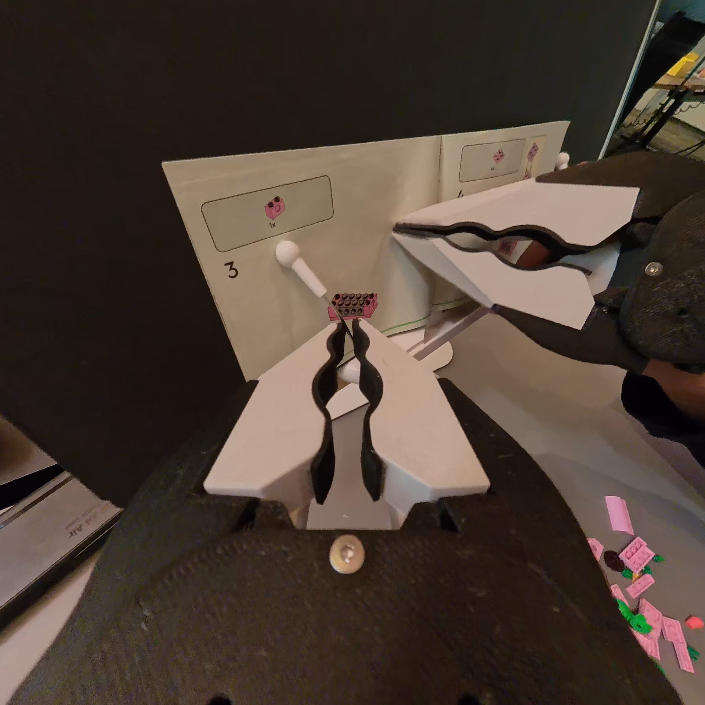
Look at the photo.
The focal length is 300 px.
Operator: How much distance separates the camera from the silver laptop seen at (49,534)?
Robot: 20.1 cm
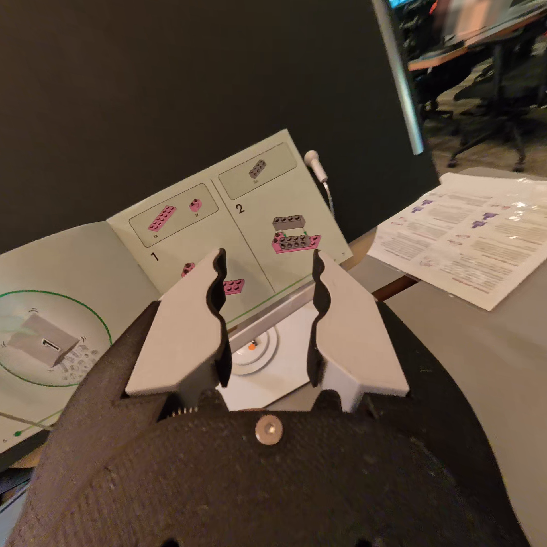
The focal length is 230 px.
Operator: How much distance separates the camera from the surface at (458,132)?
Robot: 210.6 cm
